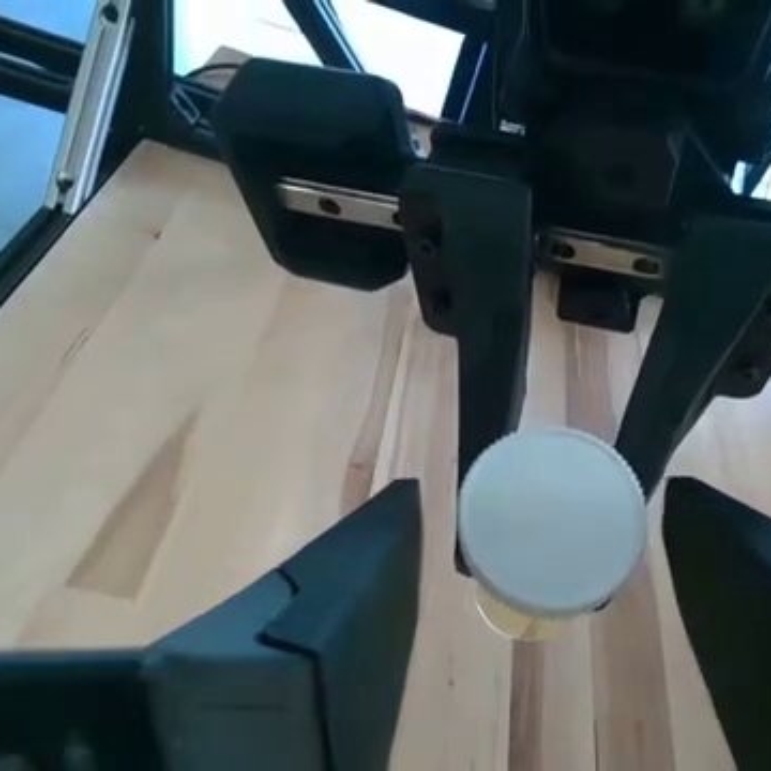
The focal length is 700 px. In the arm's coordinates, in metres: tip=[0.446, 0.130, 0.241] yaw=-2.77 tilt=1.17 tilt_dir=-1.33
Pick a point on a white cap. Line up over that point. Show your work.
White cap: pixel (551, 515)
Where the gripper would land: (557, 504)
Gap right in the picture ~ -0.004 m
Gap up in the picture ~ -0.008 m
Picture right, in the arm's axes = (cos(yaw), sin(yaw)) = (cos(-2.77), sin(-2.77)) = (-0.932, -0.363)
Picture up, in the arm's axes = (-sin(yaw), cos(yaw)) = (0.363, -0.932)
Move = gap right * picture right + gap up * picture up = -0.004 * (-0.932, -0.363) + (-0.008) * (0.363, -0.932) = (0.001, 0.009) m
Goal = tip + move = (0.446, 0.130) + (0.001, 0.009) = (0.447, 0.139) m
Distance to move = sqrt(0.001**2 + 0.009**2) = 0.009 m
Lined up before the move (within 0.02 m)? 0.009 < 0.02, so yes
